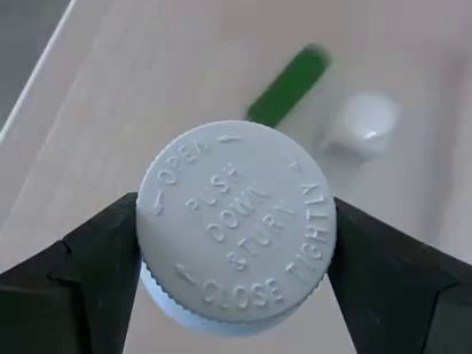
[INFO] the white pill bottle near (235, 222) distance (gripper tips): 1.6 centimeters
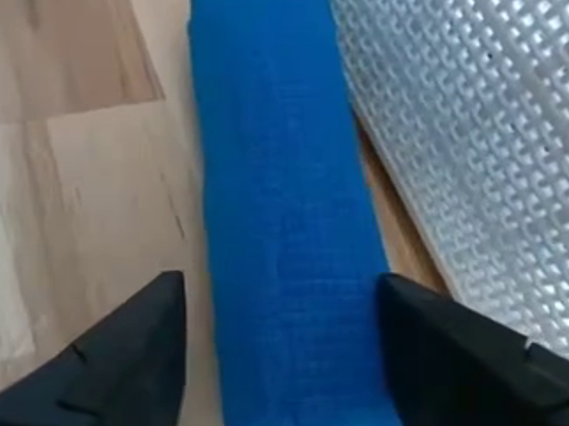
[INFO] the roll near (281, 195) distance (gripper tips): 1.9 centimeters
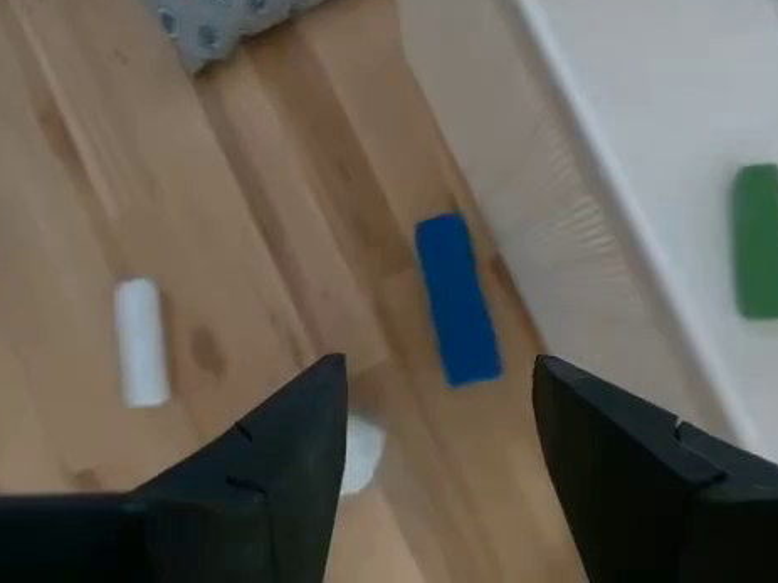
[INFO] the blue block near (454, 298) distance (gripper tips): 23.7 centimeters
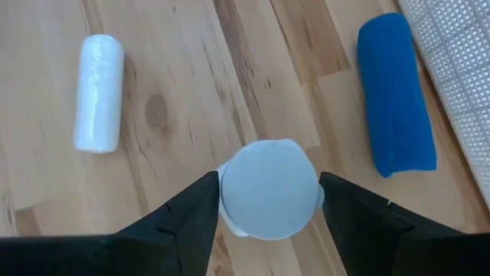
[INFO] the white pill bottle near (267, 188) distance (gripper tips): 1.7 centimeters
